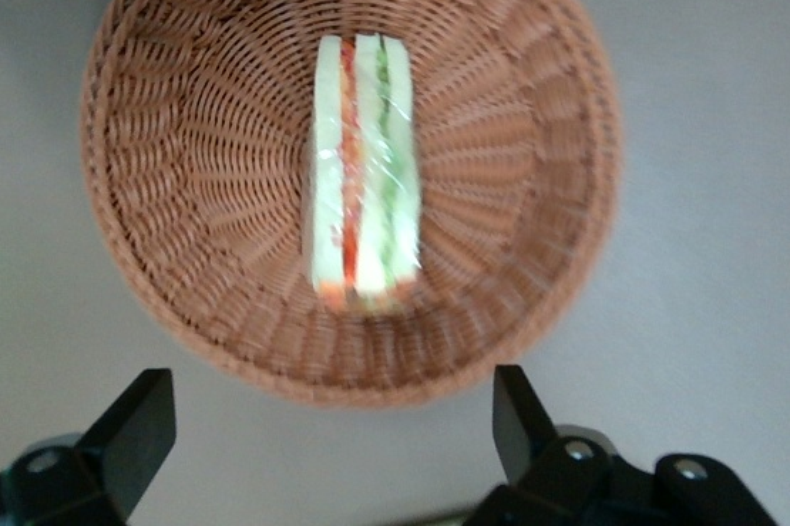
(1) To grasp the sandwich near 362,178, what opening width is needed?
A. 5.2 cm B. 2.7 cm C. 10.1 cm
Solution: A
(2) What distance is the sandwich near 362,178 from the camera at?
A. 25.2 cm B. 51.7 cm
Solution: A
